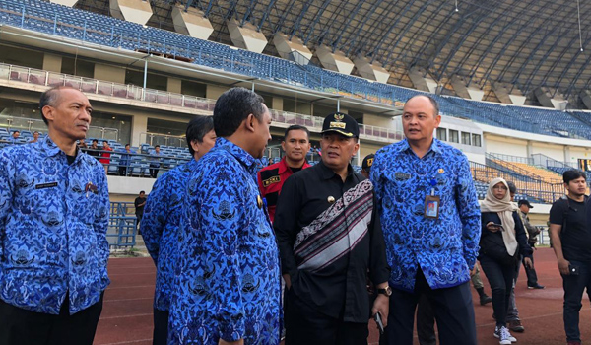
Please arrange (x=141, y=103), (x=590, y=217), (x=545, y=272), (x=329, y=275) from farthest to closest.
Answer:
(x=141, y=103) > (x=545, y=272) > (x=590, y=217) > (x=329, y=275)

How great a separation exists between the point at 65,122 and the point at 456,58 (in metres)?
52.3

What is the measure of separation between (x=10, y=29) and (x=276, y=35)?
79.3 ft

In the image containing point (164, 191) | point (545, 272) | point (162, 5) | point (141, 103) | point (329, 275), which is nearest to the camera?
point (329, 275)

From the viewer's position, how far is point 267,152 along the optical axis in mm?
18266

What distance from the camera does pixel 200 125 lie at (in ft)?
9.84

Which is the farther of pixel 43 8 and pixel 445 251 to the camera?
pixel 43 8

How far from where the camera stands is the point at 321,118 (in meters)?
26.1

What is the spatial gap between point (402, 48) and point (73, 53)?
35694mm

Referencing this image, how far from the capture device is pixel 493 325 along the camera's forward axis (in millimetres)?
4961

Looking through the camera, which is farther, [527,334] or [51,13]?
[51,13]

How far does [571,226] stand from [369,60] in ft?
137

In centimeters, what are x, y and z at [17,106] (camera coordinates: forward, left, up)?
(2008, 1455, 343)

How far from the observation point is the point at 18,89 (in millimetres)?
18953

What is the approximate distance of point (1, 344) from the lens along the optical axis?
2006 millimetres

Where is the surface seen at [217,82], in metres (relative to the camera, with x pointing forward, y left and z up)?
(25.22, 5.14, 5.92)

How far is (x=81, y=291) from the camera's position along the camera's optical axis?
2158mm

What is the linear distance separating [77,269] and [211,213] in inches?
44.8

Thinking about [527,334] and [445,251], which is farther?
[527,334]

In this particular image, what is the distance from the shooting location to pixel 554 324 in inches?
202

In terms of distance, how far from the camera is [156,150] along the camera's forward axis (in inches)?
671

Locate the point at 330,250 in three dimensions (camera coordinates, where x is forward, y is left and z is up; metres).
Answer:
(2.32, -0.21, -0.47)

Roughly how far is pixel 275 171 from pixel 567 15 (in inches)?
2073
